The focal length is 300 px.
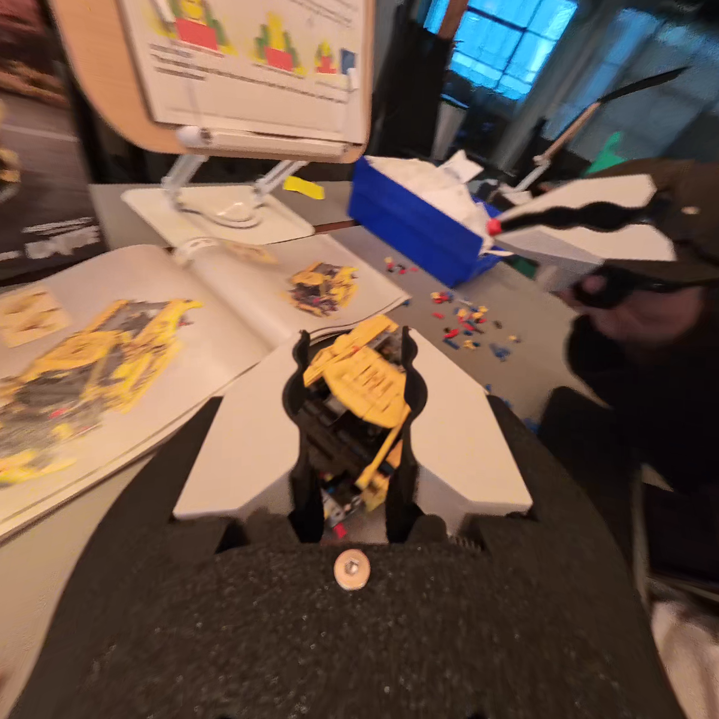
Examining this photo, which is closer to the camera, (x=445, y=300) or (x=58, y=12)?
(x=58, y=12)

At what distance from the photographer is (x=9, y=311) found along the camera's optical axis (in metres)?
0.24

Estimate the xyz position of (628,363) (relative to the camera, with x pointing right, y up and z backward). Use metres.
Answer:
(0.247, -0.004, -0.278)

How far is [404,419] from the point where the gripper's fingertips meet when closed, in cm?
9.9

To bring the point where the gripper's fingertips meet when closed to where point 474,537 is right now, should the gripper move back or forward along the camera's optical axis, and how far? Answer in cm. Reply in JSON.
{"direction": "back", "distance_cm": 9.0}

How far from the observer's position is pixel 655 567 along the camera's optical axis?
0.28 meters

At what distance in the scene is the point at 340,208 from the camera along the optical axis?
2.020ft

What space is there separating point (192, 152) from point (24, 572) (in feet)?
1.11

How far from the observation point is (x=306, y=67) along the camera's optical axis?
0.34 metres

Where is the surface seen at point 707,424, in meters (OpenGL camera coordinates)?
(0.305, -0.057, -0.264)

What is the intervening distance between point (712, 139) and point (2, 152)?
6.95 m

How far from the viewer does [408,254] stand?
56.1 cm

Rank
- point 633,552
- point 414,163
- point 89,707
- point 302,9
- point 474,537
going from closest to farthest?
point 89,707, point 474,537, point 633,552, point 302,9, point 414,163

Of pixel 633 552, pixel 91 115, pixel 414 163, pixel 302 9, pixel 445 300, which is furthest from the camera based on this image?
pixel 91 115

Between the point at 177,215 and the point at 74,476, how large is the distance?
0.35 metres

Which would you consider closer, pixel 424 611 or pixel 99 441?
pixel 424 611

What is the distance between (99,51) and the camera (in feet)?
0.72

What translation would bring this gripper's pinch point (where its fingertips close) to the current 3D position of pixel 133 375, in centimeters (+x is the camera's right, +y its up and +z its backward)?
(-17.6, -2.7, -8.2)

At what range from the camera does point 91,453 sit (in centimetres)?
19.9

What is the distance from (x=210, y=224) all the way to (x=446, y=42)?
152.0 cm

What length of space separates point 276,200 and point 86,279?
1.166ft

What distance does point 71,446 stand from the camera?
0.20 meters

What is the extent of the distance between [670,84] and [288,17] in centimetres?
685.7

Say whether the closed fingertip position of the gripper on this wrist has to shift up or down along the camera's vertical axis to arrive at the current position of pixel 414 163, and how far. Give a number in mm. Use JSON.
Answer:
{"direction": "up", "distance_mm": 376}

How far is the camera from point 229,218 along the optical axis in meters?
0.43

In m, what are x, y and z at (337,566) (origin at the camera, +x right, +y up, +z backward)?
(-0.004, -0.034, -0.050)

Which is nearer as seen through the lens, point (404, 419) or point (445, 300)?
point (404, 419)
